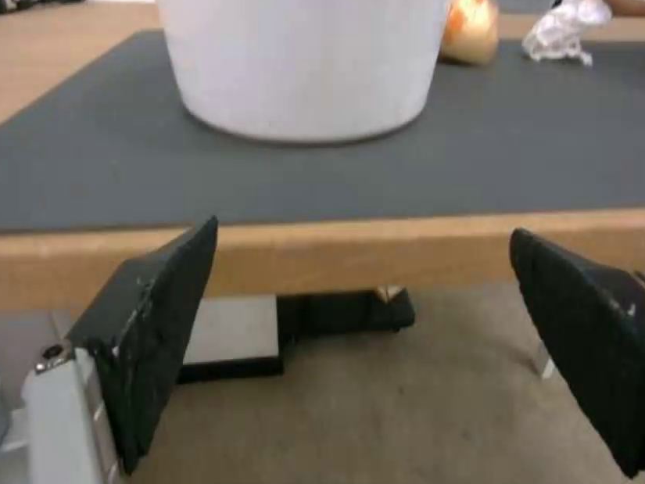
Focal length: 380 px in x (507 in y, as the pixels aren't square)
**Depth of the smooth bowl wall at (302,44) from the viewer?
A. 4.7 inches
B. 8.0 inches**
B

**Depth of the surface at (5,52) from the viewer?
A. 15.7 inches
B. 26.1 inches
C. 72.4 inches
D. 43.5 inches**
A

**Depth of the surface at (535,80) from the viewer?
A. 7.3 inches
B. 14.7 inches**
B

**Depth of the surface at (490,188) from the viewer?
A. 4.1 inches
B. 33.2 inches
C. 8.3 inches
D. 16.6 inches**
C

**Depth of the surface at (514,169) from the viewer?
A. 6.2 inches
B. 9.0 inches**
B

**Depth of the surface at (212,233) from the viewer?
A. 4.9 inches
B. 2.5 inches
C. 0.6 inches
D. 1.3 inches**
A

